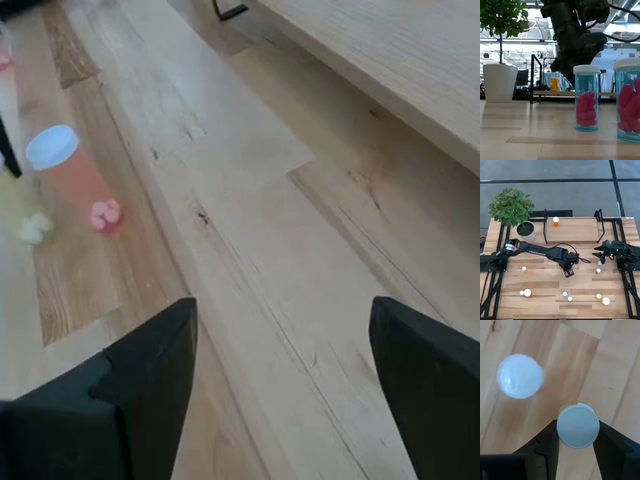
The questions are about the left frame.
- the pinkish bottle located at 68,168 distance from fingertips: 166 millimetres
